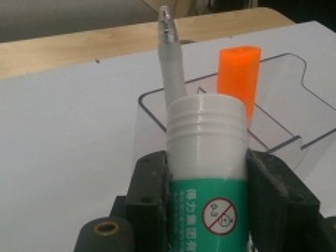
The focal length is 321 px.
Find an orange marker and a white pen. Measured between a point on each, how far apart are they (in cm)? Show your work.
Orange marker: pixel (238, 74), depth: about 17.3 cm
White pen: pixel (172, 64), depth: about 15.4 cm
Gap in the image plane: about 3.6 cm
Depth gap = 17.3 - 15.4 = 1.9 cm
Straight-line distance = sqrt(gap in the image plane^2 + depth gap^2) = sqrt(3.6^2 + 1.9^2) = 4.1 cm
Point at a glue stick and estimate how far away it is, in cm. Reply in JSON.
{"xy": [207, 217], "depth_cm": 9.1}
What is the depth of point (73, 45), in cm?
40.5
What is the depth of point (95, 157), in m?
0.264
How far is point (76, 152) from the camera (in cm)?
26.3
